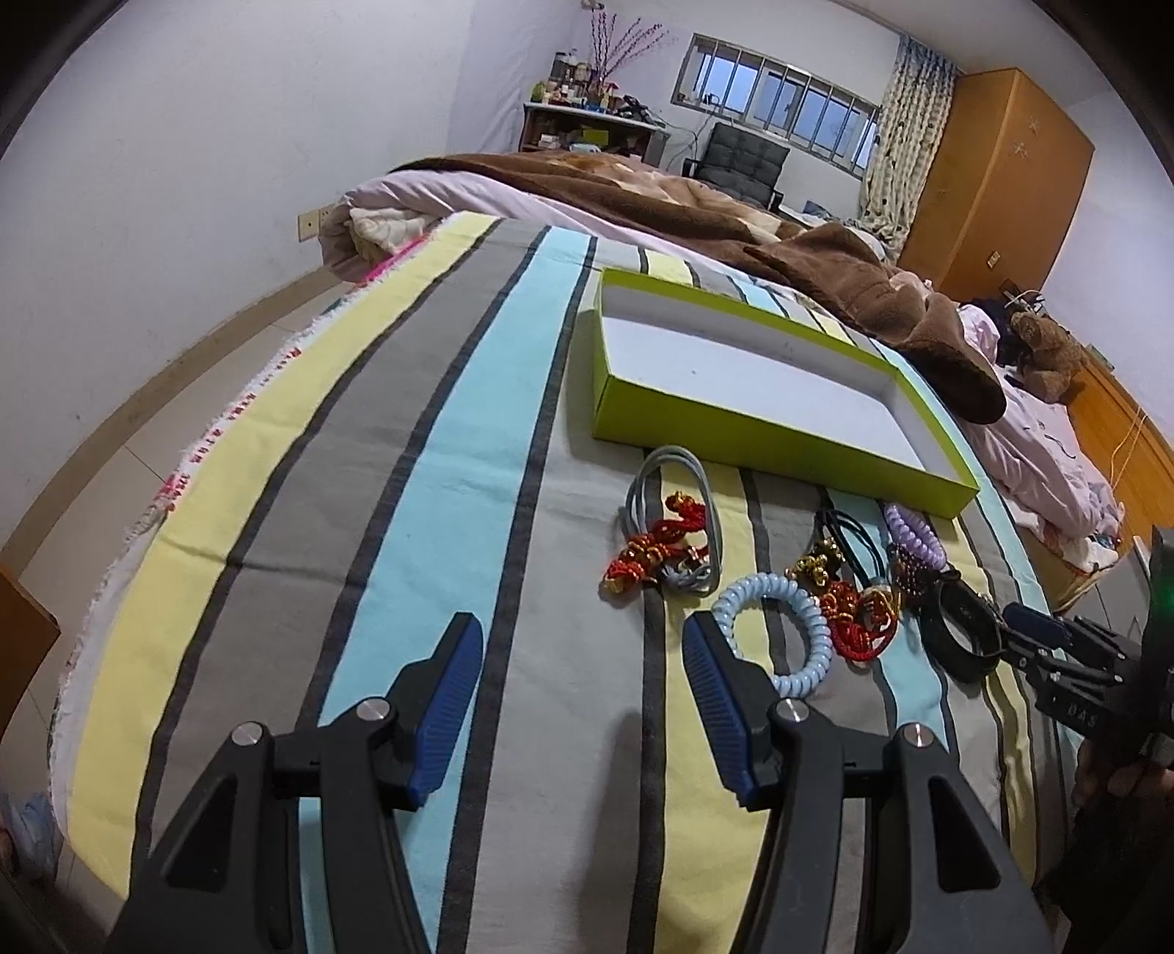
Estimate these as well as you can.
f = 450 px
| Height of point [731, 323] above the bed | 17 millimeters |
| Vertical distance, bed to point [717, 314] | 20 millimeters |
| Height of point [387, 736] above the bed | 47 millimeters |
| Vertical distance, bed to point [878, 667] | 0 millimeters |
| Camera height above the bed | 133 millimeters |
